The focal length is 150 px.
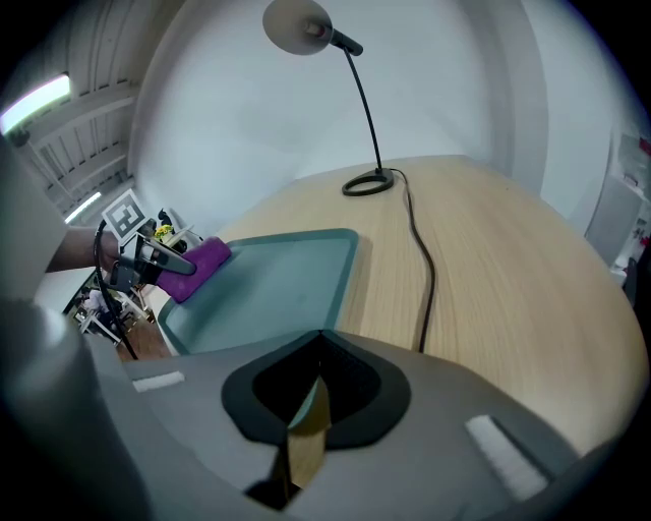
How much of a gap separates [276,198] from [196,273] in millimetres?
469

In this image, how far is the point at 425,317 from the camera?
0.360ft

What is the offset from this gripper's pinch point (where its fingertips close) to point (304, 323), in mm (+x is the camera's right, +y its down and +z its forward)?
(-14, 9, 34)

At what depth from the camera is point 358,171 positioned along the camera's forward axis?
1.860 feet

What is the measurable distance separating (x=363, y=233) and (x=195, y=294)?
32.3 centimetres

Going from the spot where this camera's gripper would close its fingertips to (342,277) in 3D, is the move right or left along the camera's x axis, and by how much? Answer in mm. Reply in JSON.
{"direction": "right", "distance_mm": 25}

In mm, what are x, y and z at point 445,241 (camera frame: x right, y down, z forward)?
(149, -21, 165)

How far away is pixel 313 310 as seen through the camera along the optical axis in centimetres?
15.0

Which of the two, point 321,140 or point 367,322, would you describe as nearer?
point 367,322

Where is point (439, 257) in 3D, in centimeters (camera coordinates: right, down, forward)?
(12.8, -0.1, 15.0)

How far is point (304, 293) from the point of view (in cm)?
17.1

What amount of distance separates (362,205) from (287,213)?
21.3cm

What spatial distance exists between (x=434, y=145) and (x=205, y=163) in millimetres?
1481

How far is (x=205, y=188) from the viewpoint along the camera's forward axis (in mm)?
1035

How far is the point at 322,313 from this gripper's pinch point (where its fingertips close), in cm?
3.7

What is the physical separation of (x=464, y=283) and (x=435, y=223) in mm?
113

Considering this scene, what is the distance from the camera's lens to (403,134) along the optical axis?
529 millimetres

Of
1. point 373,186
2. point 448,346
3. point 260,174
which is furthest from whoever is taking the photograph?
point 260,174

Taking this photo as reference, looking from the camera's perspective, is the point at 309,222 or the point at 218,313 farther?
the point at 309,222

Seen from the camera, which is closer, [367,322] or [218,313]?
[367,322]

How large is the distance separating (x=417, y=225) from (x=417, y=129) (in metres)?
0.642

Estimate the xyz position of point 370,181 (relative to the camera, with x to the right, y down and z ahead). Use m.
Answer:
(0.131, -0.228, 0.417)

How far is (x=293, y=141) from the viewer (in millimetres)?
685

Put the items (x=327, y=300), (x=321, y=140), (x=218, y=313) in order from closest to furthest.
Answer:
(x=327, y=300) < (x=218, y=313) < (x=321, y=140)

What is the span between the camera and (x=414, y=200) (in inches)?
10.39

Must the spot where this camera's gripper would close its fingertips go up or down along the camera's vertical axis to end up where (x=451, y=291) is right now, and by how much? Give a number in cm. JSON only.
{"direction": "up", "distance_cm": 2.2}

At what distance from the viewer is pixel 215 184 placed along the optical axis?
0.988 metres
